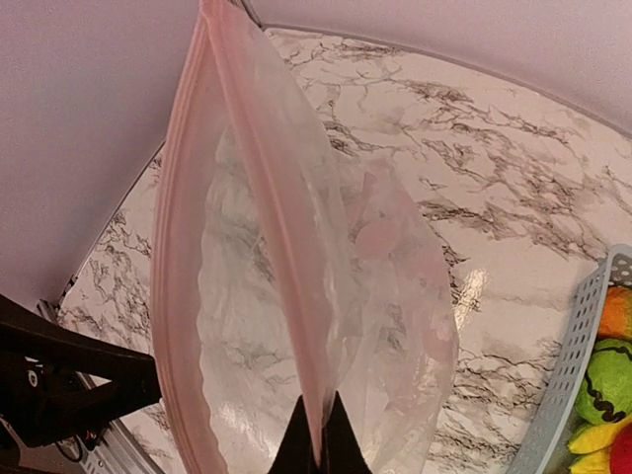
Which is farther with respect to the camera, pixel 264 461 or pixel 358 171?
pixel 358 171

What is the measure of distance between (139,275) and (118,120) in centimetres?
28.8

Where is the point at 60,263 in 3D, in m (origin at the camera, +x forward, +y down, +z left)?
(0.533, 0.055, 0.473)

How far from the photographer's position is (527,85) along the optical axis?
0.392 metres

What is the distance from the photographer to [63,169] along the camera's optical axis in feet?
1.565

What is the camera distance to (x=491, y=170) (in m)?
0.364

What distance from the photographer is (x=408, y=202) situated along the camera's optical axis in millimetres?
380

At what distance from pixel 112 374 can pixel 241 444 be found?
1.041ft

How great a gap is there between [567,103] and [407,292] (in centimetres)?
36.3

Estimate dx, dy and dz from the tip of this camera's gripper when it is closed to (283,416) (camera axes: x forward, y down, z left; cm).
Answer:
(24.1, 14.5, 2.7)

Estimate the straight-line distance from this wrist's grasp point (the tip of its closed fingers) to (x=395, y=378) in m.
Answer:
0.250

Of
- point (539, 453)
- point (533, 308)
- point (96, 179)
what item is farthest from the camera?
point (96, 179)

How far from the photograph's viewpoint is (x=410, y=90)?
44.2cm

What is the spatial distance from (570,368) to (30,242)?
77.5 cm

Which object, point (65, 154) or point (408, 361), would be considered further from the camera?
point (65, 154)

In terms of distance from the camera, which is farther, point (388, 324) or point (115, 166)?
point (115, 166)

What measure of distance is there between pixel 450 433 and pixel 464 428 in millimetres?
15

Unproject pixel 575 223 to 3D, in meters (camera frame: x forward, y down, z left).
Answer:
(0.308, -0.012, -0.307)

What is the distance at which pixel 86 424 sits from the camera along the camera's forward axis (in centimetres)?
9.1

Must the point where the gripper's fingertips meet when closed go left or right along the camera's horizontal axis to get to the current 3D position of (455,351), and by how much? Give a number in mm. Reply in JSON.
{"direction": "right", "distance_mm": 147}

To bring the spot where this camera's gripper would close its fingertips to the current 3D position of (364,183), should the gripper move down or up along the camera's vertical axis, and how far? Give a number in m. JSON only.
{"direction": "up", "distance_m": 0.114}

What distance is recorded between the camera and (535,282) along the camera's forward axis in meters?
0.304

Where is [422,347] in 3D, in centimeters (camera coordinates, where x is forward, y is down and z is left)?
(31.6, 11.2, -11.4)

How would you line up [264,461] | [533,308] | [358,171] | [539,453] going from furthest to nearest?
[358,171]
[264,461]
[533,308]
[539,453]

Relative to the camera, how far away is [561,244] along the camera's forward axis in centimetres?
30.7

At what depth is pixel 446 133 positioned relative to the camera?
1.309ft
